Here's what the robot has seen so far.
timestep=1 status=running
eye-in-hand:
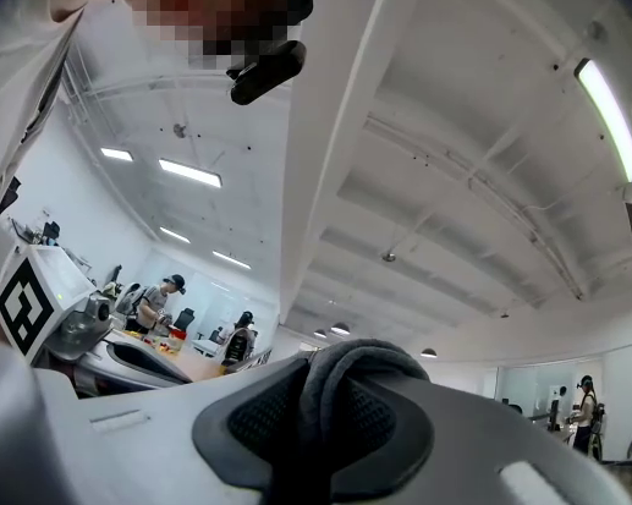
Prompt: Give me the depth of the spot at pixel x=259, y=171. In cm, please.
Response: roughly 294 cm

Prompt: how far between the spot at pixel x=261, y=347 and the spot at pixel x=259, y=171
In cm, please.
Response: roughly 500 cm

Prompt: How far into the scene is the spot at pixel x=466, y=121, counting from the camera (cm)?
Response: roughly 127 cm

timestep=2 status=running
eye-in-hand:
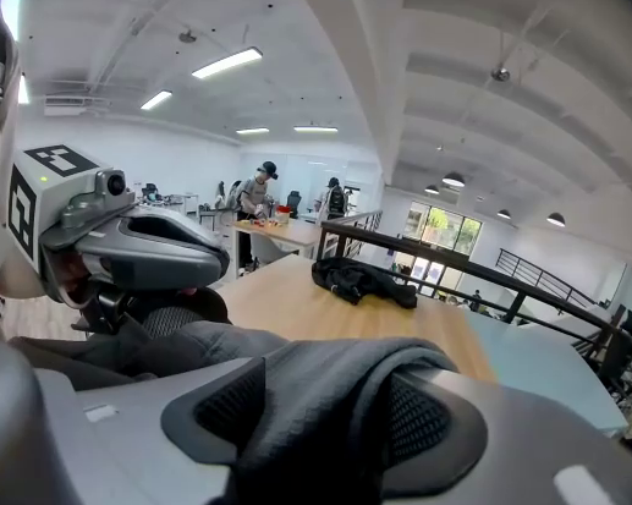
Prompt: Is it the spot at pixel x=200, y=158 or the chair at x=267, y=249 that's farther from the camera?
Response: the spot at pixel x=200, y=158

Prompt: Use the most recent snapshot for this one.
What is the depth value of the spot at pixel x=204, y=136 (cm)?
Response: roughly 494 cm

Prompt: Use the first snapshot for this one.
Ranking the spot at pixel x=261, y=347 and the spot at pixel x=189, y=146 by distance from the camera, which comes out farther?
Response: the spot at pixel x=261, y=347

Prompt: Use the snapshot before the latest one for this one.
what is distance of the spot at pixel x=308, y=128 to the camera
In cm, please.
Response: roughly 75 cm

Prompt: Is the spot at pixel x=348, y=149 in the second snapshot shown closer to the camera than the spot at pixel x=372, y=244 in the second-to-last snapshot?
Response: no

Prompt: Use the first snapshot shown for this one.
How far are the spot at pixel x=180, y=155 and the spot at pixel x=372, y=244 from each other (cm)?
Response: roughly 431 cm

